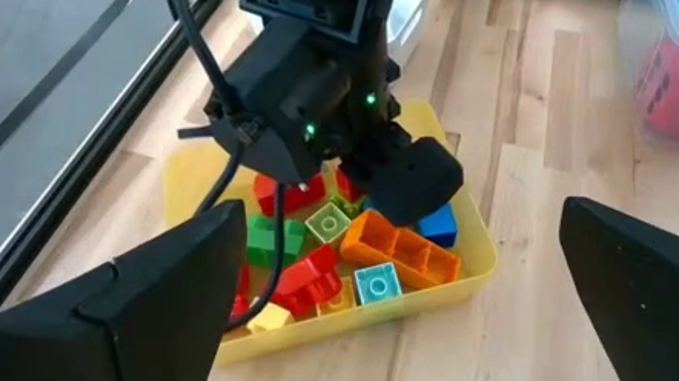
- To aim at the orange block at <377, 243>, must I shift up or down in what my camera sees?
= down
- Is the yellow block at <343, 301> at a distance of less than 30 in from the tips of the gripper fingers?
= yes
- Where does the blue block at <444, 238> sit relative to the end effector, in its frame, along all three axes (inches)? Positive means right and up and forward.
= (+2.4, -7.2, +11.1)
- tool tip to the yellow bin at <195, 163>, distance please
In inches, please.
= 15.7
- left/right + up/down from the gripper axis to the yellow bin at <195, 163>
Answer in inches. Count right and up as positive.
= (-6.7, -5.3)
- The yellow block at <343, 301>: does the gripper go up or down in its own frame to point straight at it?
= down
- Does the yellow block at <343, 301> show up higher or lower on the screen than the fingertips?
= lower
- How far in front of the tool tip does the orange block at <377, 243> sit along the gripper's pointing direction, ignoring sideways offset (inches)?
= 10.4
